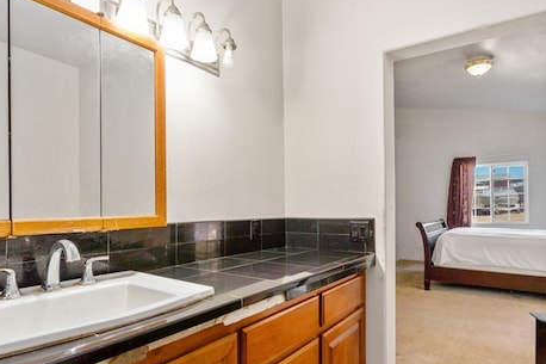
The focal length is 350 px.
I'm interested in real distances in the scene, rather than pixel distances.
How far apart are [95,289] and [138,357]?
0.48m

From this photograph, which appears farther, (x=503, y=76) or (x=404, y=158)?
(x=404, y=158)

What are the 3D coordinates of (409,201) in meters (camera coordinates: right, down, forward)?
(2.63, 0.38, 6.65)

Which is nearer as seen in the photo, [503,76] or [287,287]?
[287,287]

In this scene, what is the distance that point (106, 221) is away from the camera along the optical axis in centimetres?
131

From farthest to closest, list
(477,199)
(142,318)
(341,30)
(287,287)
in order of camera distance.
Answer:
(477,199) → (341,30) → (287,287) → (142,318)

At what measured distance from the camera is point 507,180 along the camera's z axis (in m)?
6.14

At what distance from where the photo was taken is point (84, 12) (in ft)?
4.31

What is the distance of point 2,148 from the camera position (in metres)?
1.10

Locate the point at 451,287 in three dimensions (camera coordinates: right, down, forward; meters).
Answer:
(2.33, 1.37, 4.41)

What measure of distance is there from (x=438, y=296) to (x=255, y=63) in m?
3.45

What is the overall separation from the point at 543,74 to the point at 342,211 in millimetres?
3606

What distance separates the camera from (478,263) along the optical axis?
162 inches

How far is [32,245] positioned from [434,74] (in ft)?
14.1

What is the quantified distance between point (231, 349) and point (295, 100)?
162 cm

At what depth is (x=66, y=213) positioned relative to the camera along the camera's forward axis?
47.7 inches

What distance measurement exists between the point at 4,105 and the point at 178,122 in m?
0.65

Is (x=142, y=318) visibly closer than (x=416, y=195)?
Yes

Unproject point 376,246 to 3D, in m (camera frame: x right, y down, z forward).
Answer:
(0.56, 0.35, 1.85)

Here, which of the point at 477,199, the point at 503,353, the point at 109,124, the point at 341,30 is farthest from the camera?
the point at 477,199

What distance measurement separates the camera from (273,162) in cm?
217

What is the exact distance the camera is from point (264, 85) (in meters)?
2.14

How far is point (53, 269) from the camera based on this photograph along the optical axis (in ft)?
3.46
